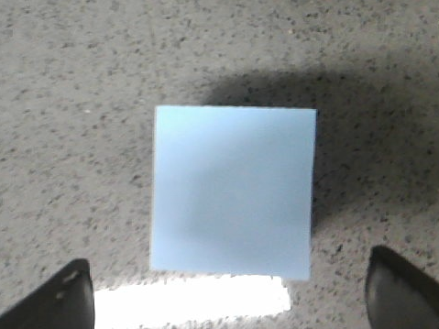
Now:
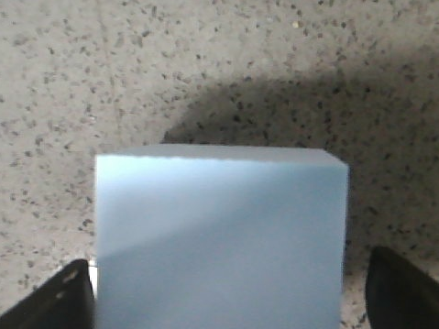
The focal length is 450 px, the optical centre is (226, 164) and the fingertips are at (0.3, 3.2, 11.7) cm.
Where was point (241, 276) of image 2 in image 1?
[247, 182]
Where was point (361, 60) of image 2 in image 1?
[337, 57]
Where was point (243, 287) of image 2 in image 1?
[248, 190]
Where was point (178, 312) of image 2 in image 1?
[206, 204]
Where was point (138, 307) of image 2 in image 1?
[181, 202]
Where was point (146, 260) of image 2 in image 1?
[186, 172]
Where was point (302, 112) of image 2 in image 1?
[295, 94]
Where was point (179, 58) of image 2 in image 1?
[206, 56]
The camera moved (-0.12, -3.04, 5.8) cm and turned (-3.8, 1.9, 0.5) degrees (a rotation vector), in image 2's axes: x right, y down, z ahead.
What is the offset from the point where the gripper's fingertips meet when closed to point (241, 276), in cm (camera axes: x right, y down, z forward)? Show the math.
Same point in image 1: (247, 182)
Lens distortion: small
Without the rotation = (247, 182) rotated by (3.8, -1.9, -0.5) degrees = (232, 152)
Disparity in y = 152 - 276 = -124 px
Pixels from centre = 152 - 164 = -12 px
Depth = (focal length * move down - pixels from centre * move ahead) / disparity = (450 * (-3.04) - (-12) * 5.8) / (-124) = (-1368 - (-69.6)) / (-124) = -1298.4 / (-124) = 10.5 cm
Right of the camera = (x - centre x) * depth / focal length = (241 - 226) * 10.5 / 450 = 0.3 cm
Down from the camera = (y - centre y) * depth / focal length = (276 - 164) * 10.5 / 450 = 2.6 cm
Offset = (right, down, depth) - fingertips = (0.3, 2.6, 10.5) - (0.3, 3.2, 11.7) = (0.0, -0.6, -1.2) cm
Between the fingers? yes
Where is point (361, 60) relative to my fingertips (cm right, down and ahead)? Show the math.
Same point in image 1: (337, 57)
Lens distortion: small
Without the rotation = (337, 57) rotated by (3.8, -1.9, -0.5) degrees = (322, 25)
Disparity in x = 322 - 361 = -39 px
Pixels from centre = 322 - 226 = 96 px
Depth = (focal length * move right - pixels from centre * move ahead) / disparity = (450 * (-0.12) - 96 * 5.8) / (-39) = (-54 - 556.8) / (-39) = -610.8 / (-39) = 15.7 cm
Right of the camera = (x - centre x) * depth / focal length = (361 - 226) * 15.7 / 450 = 4.7 cm
Down from the camera = (y - centre y) * depth / focal length = (60 - 164) * 15.7 / 450 = -3.6 cm
Offset = (right, down, depth) - fingertips = (4.7, -3.6, 15.7) - (0.3, 3.2, 11.7) = (4.4, -6.8, 4.0) cm
Between the fingers? no
